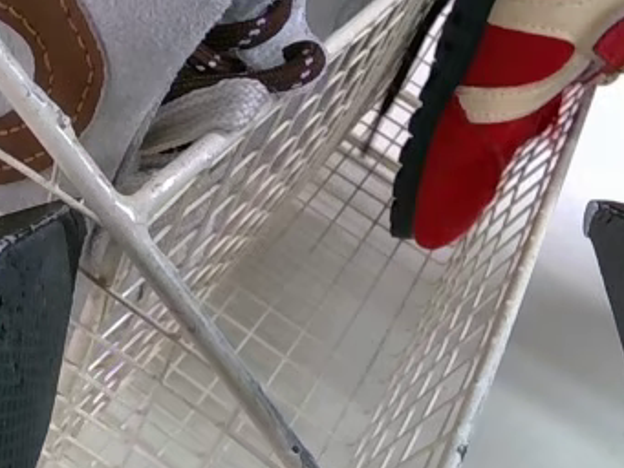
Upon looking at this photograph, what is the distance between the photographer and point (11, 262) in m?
0.074

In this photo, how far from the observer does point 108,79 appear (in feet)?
0.322

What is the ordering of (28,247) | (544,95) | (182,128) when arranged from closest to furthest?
(28,247) → (182,128) → (544,95)

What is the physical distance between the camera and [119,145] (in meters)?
0.105

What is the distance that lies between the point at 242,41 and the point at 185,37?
0.021m

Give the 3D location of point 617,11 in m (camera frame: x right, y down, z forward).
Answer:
(0.084, -0.061, 0.197)

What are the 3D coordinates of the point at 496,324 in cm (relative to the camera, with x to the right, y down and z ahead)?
(4.0, 1.9, 16.2)

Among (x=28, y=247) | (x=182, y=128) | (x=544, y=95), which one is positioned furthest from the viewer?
(x=544, y=95)

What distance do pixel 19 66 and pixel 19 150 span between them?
0.018 meters

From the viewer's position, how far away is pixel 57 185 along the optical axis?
10.0 cm

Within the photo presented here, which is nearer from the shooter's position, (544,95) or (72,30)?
(72,30)

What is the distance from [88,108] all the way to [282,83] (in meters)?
0.033

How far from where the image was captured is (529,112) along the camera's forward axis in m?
0.224

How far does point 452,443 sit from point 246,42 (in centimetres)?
8.1

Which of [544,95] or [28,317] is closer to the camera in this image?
[28,317]

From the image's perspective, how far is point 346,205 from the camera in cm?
33.3

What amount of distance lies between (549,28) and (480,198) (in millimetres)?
66

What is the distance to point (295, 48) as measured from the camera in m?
0.120

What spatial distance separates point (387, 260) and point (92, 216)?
236 millimetres

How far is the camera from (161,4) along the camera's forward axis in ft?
0.302

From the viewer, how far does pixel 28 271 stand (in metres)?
0.078

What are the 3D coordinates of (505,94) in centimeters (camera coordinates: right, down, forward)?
(5.8, -4.2, 21.8)

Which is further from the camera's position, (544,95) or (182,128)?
(544,95)
